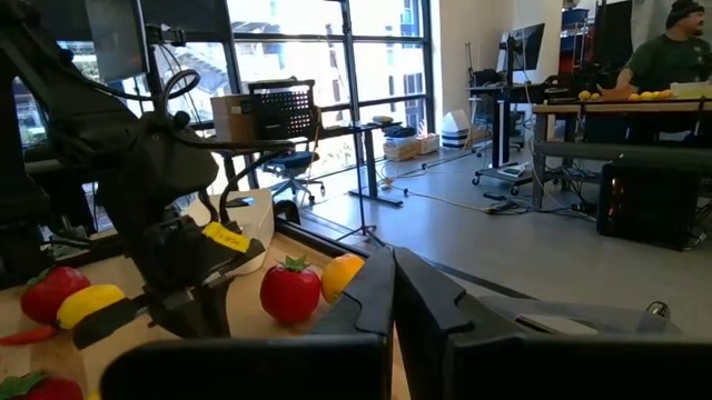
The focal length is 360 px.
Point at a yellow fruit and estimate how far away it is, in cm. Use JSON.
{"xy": [345, 266], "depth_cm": 42.0}
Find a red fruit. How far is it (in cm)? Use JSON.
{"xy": [60, 281], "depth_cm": 43.7}
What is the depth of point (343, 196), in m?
3.934
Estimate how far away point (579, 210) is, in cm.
299.0
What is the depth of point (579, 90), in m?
2.825
